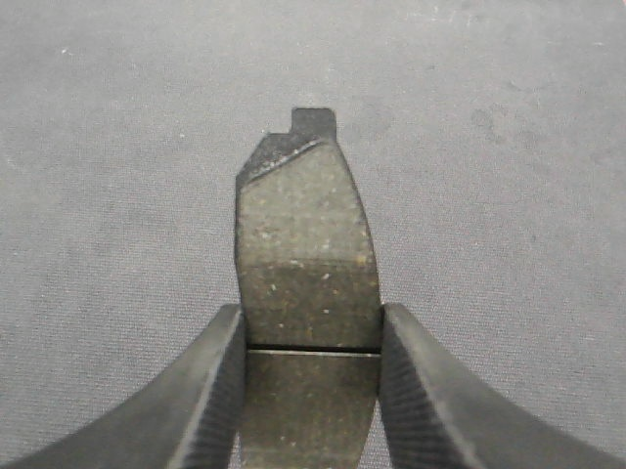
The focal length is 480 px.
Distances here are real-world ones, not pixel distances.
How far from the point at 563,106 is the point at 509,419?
46.9 centimetres

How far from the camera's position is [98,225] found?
382 millimetres

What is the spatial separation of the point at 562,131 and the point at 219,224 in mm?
322

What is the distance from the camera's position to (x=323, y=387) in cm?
11.9

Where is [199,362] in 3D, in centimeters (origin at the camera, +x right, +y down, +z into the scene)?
(-2.1, 2.7, 8.9)

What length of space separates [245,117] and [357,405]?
0.37m

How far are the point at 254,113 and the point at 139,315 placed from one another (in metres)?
0.21

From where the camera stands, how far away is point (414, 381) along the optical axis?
0.09 metres

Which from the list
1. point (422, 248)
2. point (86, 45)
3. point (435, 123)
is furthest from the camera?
point (86, 45)

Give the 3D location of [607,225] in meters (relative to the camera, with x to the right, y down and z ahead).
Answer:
(0.234, 0.005, 0.388)

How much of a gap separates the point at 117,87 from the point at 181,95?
0.209ft

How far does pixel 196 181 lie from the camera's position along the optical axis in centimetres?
40.9

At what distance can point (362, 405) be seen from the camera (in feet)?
0.40

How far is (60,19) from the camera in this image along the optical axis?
0.54 metres

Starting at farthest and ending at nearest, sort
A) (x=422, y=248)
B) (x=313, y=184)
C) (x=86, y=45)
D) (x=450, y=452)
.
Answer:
(x=86, y=45), (x=422, y=248), (x=313, y=184), (x=450, y=452)

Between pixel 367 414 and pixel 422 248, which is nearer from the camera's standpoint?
pixel 367 414

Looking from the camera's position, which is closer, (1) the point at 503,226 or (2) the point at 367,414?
(2) the point at 367,414

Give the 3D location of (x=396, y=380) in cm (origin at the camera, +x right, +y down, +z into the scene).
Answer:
(1.7, 3.4, 10.1)

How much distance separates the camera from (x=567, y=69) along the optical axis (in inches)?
19.77

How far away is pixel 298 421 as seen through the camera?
0.399ft

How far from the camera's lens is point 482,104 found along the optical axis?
1.542ft

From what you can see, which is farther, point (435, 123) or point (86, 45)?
point (86, 45)

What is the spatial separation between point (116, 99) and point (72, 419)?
293mm
